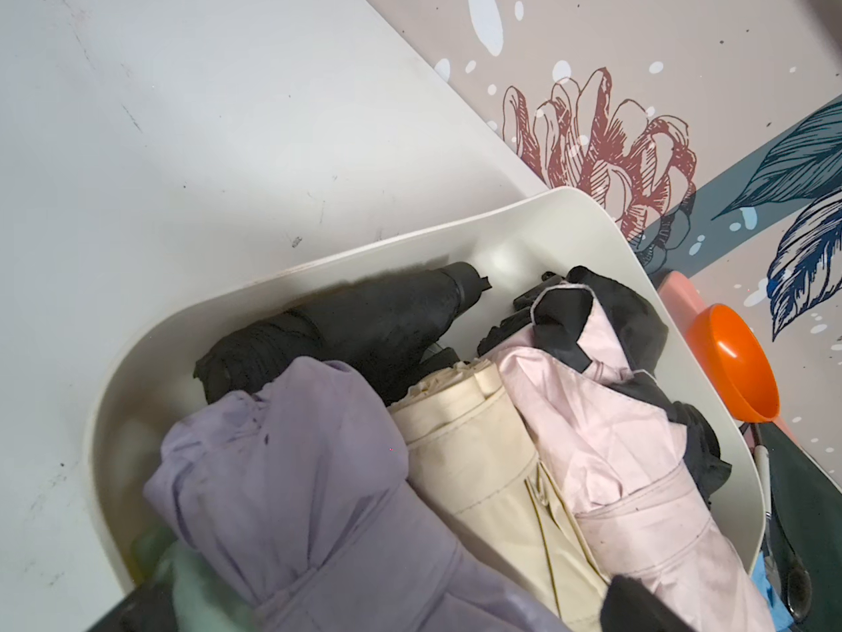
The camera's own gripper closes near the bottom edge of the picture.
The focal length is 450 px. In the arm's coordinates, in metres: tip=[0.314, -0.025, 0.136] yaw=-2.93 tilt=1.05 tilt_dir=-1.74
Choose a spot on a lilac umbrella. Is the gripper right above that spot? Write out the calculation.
Lilac umbrella: at (312, 507)
Spot straight below the gripper: (324, 597)
Error right in the image ≈ -0.007 m
Error up in the image ≈ 0.021 m
Image right, in the arm's axes = (cos(yaw), sin(yaw)) = (cos(-2.93), sin(-2.93)) = (-0.978, -0.210)
Image up, in the arm's axes = (-sin(yaw), cos(yaw)) = (0.210, -0.978)
Move = error right × image right + error up × image up = -0.007 × (-0.978, -0.210) + 0.021 × (0.210, -0.978) = (0.011, -0.019) m
Target = tip + move = (0.314, -0.025) + (0.011, -0.019) = (0.325, -0.044) m
Length of the move = √(0.011² + (-0.019)²) = 0.022 m
Lined up (within 0.02 m)? 0.022 ≥ 0.02, so no
